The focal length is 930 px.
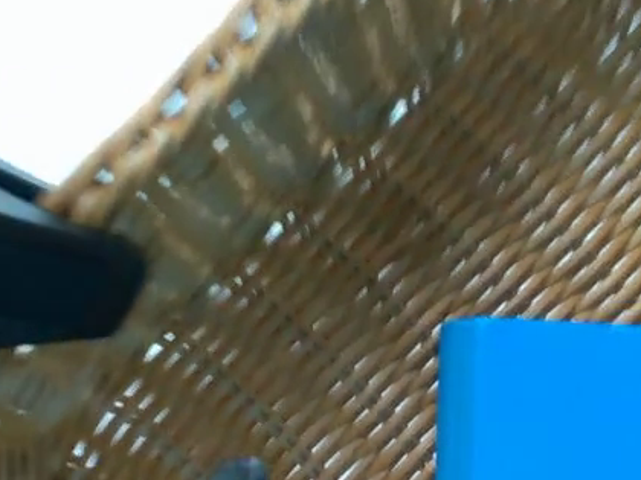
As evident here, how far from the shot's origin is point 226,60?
222 mm

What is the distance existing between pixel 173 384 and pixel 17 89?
0.173 metres

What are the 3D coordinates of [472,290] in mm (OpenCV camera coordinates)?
(48, 16, 294)

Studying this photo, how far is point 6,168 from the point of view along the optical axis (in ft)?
0.734

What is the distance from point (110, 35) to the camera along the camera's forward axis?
398 mm

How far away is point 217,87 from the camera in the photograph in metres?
0.221

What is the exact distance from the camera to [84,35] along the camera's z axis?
1.311 feet

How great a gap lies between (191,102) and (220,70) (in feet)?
0.034

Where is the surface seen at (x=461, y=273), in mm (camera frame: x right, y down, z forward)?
(45, 11, 296)

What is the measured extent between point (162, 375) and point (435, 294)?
0.091m

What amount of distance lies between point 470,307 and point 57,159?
190 millimetres

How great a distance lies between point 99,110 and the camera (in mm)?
392

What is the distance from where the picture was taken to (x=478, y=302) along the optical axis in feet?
0.960

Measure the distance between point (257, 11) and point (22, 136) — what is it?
20.1 cm

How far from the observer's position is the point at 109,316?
0.705ft

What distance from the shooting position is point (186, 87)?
0.221m

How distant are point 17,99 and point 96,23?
47mm

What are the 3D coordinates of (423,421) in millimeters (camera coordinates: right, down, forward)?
(32, 56, 285)
